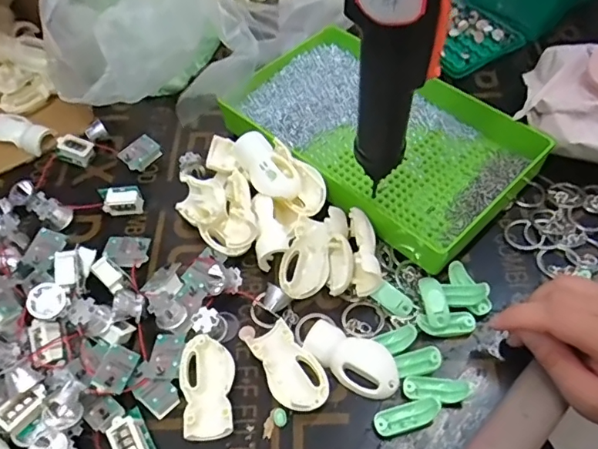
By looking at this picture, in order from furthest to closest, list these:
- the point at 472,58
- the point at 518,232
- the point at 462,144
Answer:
1. the point at 472,58
2. the point at 462,144
3. the point at 518,232

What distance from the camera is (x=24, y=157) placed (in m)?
0.479

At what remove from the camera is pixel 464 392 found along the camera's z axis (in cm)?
31.4

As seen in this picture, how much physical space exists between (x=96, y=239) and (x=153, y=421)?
0.168m

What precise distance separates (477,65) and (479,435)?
35.7 cm

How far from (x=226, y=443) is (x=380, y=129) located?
0.221 metres

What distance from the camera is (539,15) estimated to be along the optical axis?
1.719 feet

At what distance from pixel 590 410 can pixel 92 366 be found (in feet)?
1.008

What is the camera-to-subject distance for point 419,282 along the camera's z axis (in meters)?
0.367

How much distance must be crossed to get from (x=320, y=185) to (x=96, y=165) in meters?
0.221

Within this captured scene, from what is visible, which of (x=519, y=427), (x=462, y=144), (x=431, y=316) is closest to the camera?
(x=519, y=427)

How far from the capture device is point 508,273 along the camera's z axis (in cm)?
37.7

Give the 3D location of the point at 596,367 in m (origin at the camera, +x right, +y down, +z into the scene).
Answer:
(0.176, 0.084, 0.293)

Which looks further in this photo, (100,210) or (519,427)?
(100,210)

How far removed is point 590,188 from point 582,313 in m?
0.159

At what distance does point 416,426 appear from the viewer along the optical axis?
1.017 feet

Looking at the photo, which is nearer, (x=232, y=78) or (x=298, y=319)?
(x=298, y=319)

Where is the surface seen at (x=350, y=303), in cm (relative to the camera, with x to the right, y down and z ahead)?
(3.7, 5.7, 36.9)

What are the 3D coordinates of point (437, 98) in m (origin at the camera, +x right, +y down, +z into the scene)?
(0.123, -0.111, 0.462)

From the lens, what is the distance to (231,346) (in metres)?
0.358

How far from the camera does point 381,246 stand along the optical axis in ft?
1.273

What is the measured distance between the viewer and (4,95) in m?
0.499

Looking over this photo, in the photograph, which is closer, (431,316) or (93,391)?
(93,391)
